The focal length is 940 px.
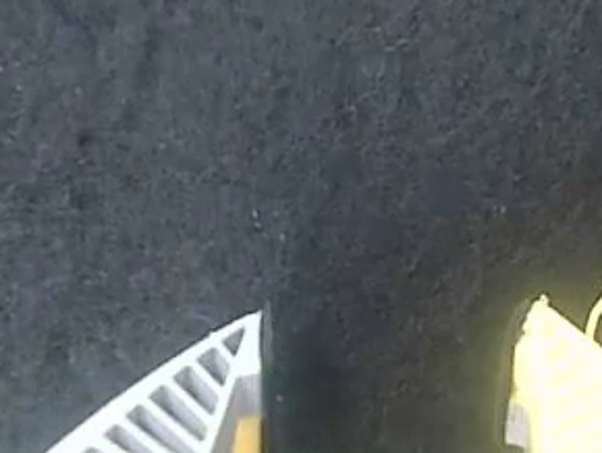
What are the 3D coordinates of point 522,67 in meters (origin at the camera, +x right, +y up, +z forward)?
(0.031, 0.022, 0.132)

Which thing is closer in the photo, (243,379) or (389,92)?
(243,379)

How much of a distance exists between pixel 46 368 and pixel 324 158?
0.049m

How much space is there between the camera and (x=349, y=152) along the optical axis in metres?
0.133

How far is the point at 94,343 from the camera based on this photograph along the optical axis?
0.448 feet

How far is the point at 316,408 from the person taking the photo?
0.451ft

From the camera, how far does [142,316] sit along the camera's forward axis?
136 mm

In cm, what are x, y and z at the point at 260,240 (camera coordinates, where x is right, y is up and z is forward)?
(-0.6, -0.2, 13.4)

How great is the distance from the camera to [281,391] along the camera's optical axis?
13.7cm

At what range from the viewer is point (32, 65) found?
13.2cm

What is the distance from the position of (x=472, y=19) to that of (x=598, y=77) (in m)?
0.020

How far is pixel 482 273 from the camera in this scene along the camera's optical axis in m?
0.135

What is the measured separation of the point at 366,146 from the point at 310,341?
29 mm

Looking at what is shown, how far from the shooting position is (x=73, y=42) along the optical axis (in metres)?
0.131

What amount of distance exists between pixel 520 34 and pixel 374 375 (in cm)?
5.3

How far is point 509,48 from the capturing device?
131 mm

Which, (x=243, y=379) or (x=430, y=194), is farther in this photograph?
(x=430, y=194)

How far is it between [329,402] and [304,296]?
0.016m

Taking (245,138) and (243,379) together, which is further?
(245,138)

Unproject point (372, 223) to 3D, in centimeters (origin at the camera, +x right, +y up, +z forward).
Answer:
(1.0, 0.0, 13.4)
